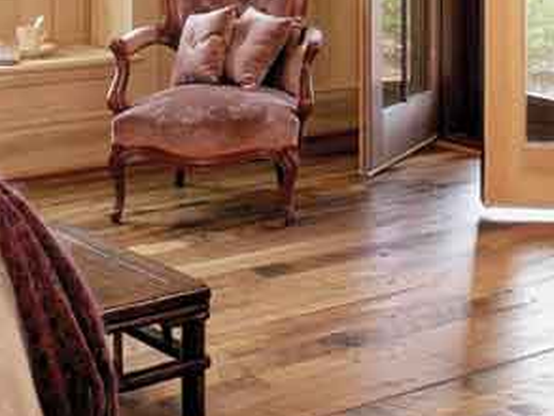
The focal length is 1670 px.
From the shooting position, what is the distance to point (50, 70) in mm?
6272

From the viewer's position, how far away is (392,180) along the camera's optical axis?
619cm

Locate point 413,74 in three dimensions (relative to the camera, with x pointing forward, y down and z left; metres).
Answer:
(6.63, -0.53, -0.54)

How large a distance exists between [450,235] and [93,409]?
3165 mm

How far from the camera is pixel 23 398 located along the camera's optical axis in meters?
2.13

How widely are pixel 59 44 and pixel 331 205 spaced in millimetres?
1582

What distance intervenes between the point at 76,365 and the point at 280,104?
3265mm

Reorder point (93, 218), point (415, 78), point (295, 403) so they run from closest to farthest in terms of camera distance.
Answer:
point (295, 403) → point (93, 218) → point (415, 78)

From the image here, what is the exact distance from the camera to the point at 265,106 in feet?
17.7

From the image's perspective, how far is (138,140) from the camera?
5.39 meters

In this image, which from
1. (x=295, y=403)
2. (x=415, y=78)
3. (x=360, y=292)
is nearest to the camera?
(x=295, y=403)

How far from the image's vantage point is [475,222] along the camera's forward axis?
216 inches

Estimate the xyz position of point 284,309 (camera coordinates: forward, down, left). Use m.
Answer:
(4.47, 0.27, -0.02)

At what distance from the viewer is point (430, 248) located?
5141 mm

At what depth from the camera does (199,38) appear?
18.6ft

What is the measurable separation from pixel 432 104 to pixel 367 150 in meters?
0.72

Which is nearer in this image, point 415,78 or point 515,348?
point 515,348

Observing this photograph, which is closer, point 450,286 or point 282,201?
point 450,286

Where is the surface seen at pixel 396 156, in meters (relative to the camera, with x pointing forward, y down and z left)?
(6.46, -0.20, -0.46)

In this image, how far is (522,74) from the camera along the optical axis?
552 cm

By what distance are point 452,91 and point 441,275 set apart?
8.20 feet

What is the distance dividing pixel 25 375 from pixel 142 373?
1369 mm

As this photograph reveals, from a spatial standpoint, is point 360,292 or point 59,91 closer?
point 360,292
